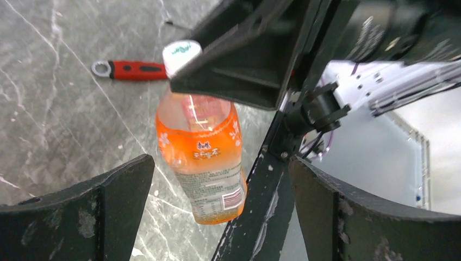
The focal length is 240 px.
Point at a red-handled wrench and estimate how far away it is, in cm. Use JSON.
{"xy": [119, 70], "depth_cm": 40.9}
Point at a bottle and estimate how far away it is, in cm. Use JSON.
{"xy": [199, 135], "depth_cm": 17.6}
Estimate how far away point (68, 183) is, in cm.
33.2
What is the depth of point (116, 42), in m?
0.440
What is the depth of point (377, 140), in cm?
70.2
